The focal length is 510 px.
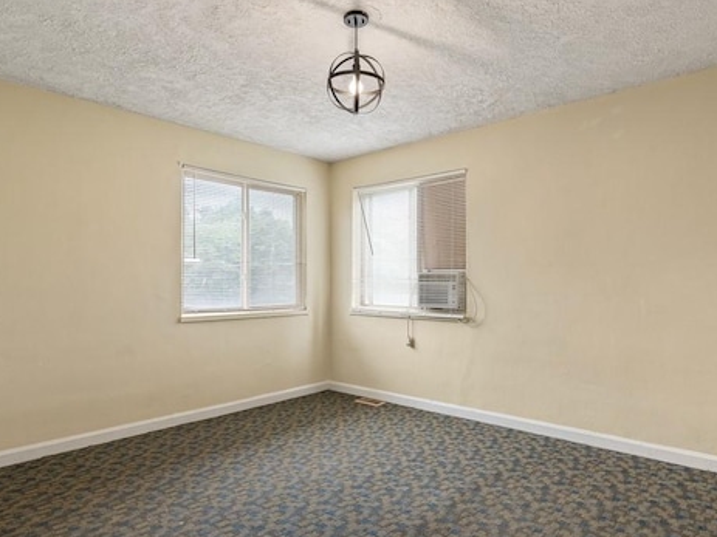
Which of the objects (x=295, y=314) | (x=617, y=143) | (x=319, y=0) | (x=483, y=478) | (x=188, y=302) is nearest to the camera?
(x=319, y=0)

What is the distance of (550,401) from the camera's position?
392 cm

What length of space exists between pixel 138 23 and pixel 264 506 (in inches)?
104

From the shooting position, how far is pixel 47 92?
3.59 meters

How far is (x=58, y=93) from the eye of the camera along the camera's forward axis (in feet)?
11.9

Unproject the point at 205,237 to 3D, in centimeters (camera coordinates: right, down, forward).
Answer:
(-137, -27, 456)

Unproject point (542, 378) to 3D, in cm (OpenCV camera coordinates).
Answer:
(146, 87, 397)

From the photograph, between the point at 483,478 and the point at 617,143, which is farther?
the point at 617,143

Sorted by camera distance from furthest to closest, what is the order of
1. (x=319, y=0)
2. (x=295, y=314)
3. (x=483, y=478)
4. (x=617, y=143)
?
(x=295, y=314)
(x=617, y=143)
(x=483, y=478)
(x=319, y=0)

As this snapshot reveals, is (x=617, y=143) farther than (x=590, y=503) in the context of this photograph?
Yes

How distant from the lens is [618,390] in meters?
3.59

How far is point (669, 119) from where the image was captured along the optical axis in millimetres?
3422

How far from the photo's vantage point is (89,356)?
3761 millimetres

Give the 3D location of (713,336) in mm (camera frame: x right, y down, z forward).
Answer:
(2263, 438, 3213)

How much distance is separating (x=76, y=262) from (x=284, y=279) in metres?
2.00

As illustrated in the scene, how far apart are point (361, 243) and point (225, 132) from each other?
177 centimetres

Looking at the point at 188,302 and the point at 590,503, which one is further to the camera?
the point at 188,302

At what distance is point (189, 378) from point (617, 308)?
3.45 m

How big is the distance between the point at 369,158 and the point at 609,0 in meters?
2.98

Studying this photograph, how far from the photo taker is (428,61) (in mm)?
3167

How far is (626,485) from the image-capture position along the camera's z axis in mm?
2950

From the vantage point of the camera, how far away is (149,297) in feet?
13.5

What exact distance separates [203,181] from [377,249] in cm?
183
